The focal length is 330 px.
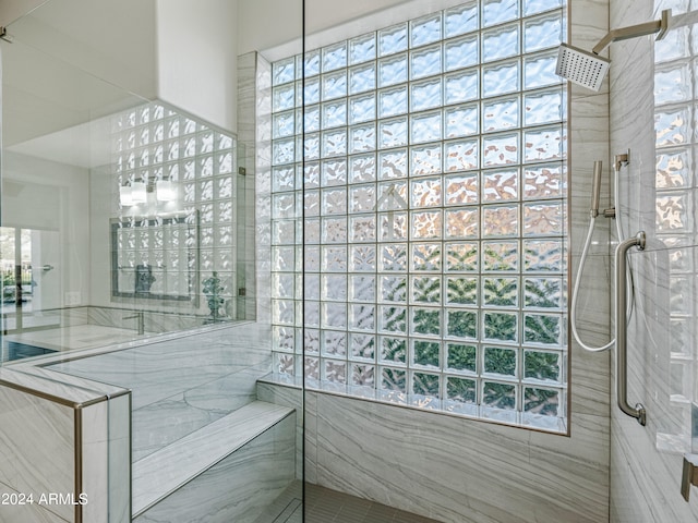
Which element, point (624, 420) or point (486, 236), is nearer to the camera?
point (624, 420)

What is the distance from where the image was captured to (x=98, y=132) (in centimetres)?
139

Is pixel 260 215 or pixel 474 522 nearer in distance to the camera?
pixel 260 215

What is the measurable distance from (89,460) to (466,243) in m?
1.57

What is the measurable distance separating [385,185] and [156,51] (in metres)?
1.15

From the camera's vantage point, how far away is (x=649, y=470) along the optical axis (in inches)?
33.7

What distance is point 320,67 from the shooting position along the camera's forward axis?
6.57 ft

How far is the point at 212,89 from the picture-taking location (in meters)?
1.17

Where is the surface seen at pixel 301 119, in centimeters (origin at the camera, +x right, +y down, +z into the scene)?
(-16, -49, 114)

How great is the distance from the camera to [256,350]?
1.18 m

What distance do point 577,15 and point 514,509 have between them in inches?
80.8

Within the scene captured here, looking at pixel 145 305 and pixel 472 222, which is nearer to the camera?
pixel 145 305

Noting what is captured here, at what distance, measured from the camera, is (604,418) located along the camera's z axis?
131 cm

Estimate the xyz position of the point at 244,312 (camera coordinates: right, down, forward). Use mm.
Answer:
(-390, 190, 1251)

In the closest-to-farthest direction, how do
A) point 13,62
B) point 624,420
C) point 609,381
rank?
point 624,420 < point 609,381 < point 13,62

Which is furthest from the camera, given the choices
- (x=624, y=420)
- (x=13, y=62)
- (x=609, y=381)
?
(x=13, y=62)

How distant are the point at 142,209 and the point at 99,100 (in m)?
0.52

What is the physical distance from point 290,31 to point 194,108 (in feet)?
1.41

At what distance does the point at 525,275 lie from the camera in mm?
1548

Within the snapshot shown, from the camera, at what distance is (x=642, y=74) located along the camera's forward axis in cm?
95

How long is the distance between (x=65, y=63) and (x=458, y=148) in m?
1.81

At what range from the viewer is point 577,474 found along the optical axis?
4.35 ft

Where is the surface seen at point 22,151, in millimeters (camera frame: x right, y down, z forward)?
(-1432, -481, 1467)
